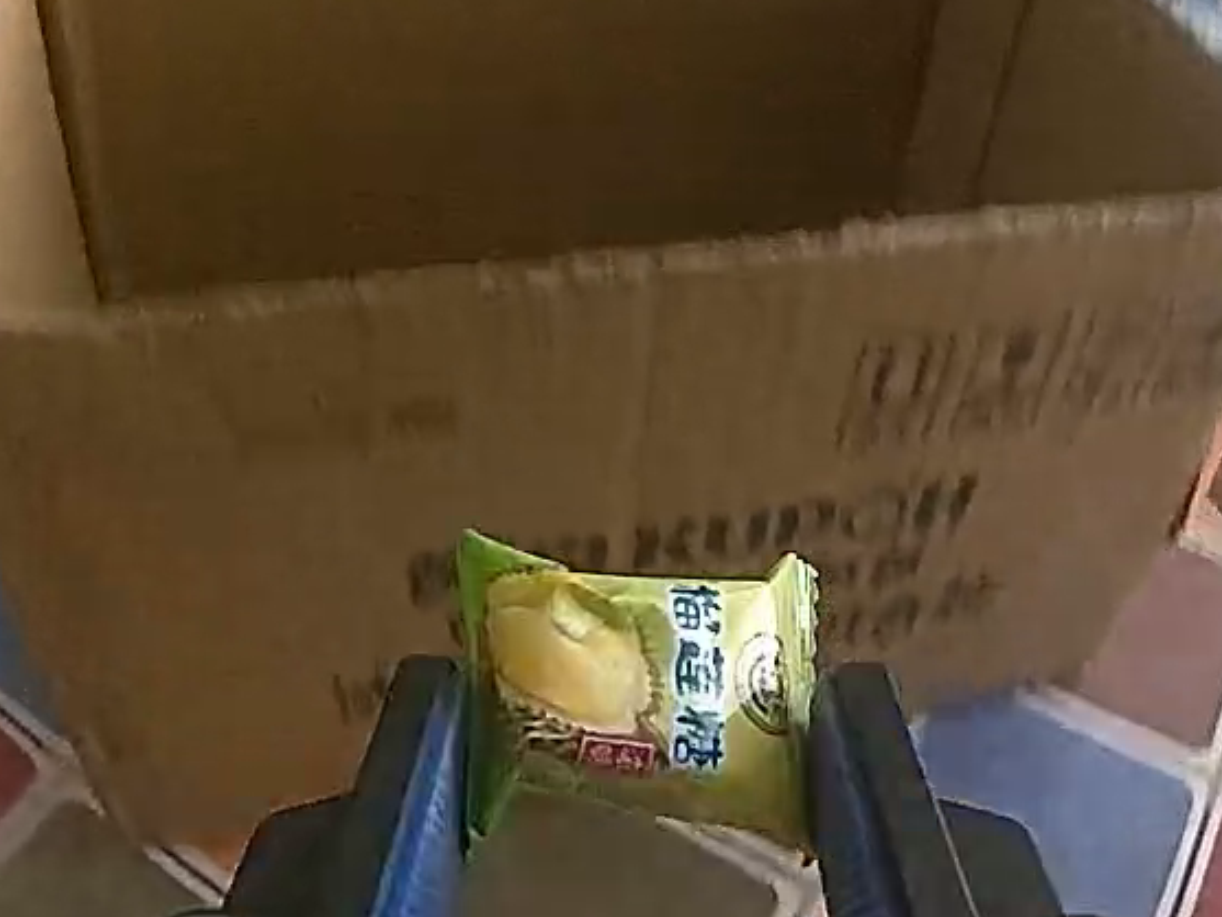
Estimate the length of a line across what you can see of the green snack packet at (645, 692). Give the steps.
Physical size ≈ 3.1 cm
Edges: (472, 686), (810, 698)
Size in pixels = √((810 - 472)² + (698 - 686)²) = 338 px
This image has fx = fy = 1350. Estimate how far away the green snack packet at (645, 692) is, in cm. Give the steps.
Distance from the camera = focal length · physical size / size in pixels = 1350 · 3.1 / 338 = 12.4 cm
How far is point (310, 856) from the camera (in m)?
0.097
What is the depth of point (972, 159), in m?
0.340
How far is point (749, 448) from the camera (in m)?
0.214
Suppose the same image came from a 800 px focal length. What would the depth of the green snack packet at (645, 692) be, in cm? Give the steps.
Distance from the camera = focal length · physical size / size in pixels = 800 · 3.1 / 338 = 7.3 cm
